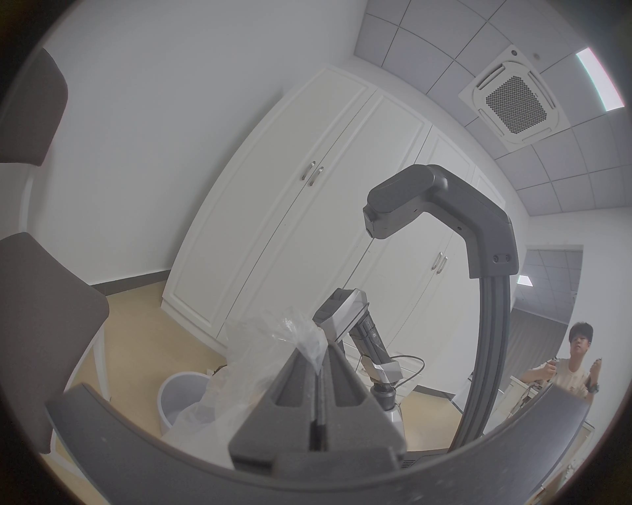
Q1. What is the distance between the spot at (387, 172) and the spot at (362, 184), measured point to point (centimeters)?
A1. Looks like 14.9 cm.

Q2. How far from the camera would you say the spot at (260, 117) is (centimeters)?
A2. Estimated at 90.6 cm.

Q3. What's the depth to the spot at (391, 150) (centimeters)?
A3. I'd estimate 73.9 cm.

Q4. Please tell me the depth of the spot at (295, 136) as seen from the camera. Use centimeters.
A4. About 72.9 cm.

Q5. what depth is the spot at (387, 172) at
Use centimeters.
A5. Roughly 74.4 cm from the viewpoint.

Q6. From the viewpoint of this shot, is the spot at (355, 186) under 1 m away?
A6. yes

